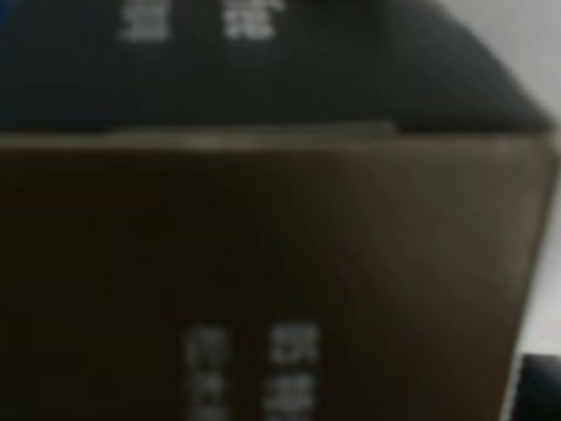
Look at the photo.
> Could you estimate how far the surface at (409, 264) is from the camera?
4.2 centimetres
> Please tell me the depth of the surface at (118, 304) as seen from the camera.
4.2 centimetres
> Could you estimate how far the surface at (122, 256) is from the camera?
4.1 centimetres
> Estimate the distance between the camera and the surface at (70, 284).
4.1 centimetres
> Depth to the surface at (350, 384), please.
4.6 centimetres
